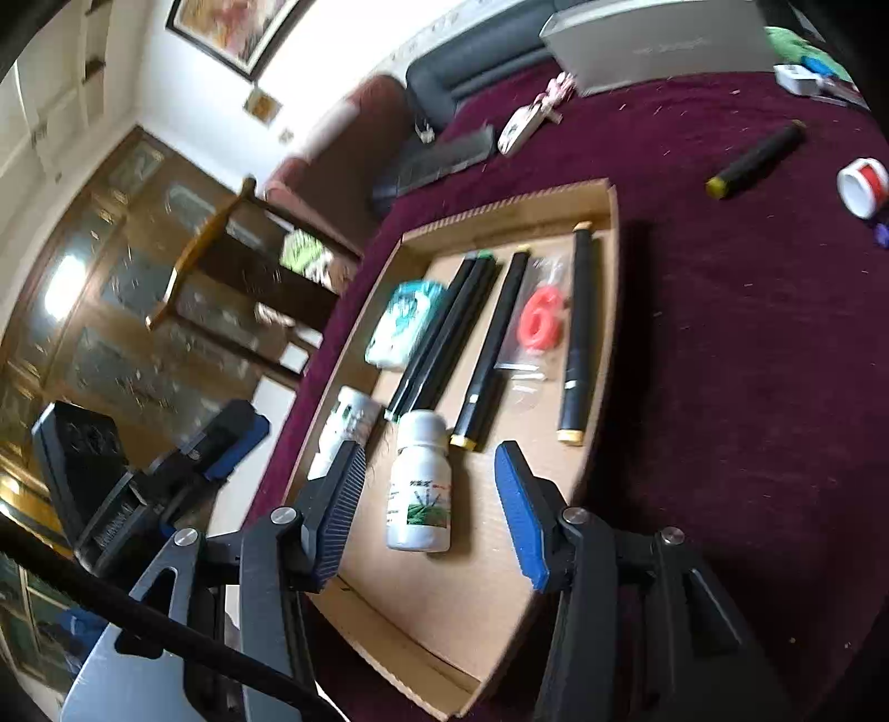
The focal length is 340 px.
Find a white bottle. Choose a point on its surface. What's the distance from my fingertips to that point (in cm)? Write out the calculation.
Where the fingertips would meet: at (430, 459), depth ≈ 12.9 cm
White bottle: at (418, 515), depth ≈ 16.5 cm
Ahead = object depth - fingertip depth = 16.5 - 12.9 = 3.6 cm
Right of the fingertips ≈ -0.6 cm
Down from the fingertips ≈ 4.1 cm
Total distance = √(ahead² + right² + down²) = √(3.6² + (-0.6)² + 4.1²) = 5.5 cm
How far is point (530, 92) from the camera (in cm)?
36.9
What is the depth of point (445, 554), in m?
0.173
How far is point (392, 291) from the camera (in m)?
0.308
